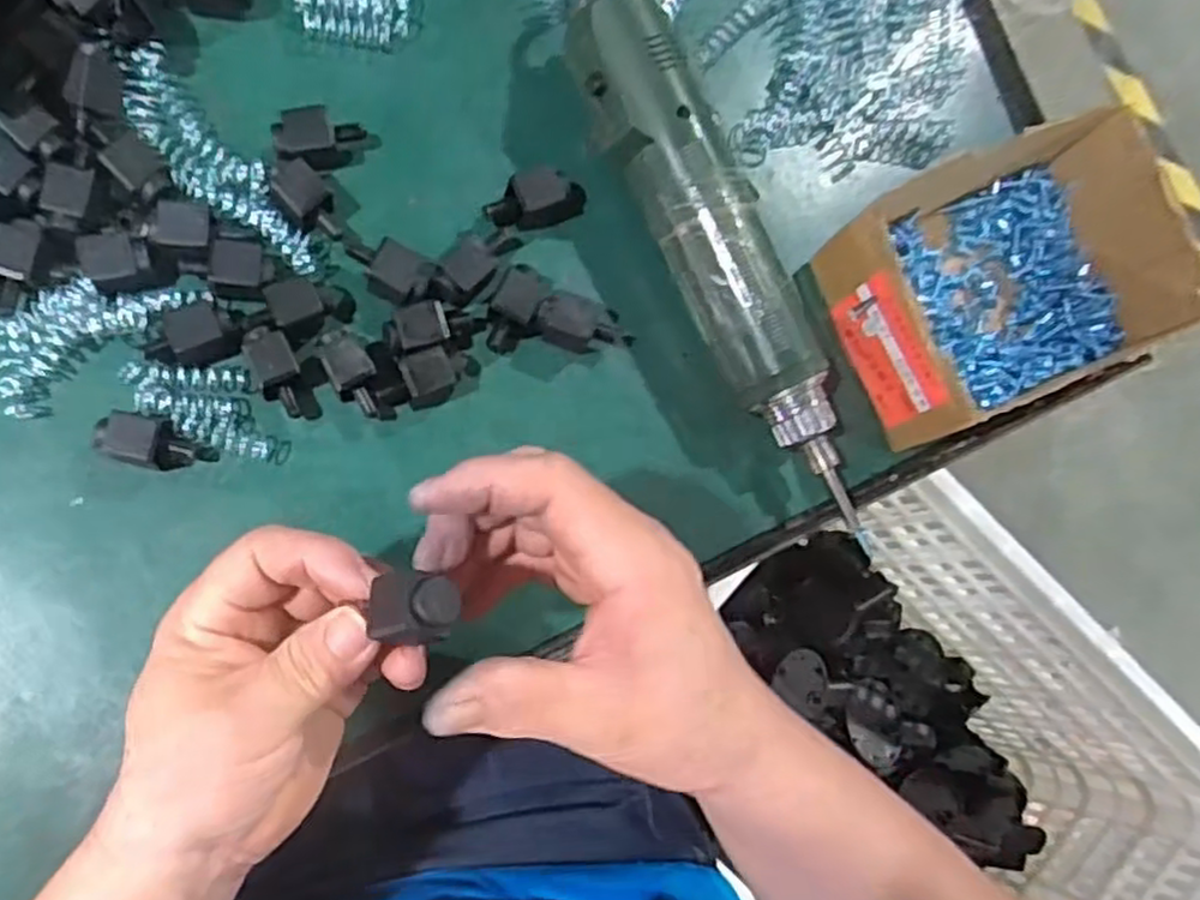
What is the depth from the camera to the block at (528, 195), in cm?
37.0
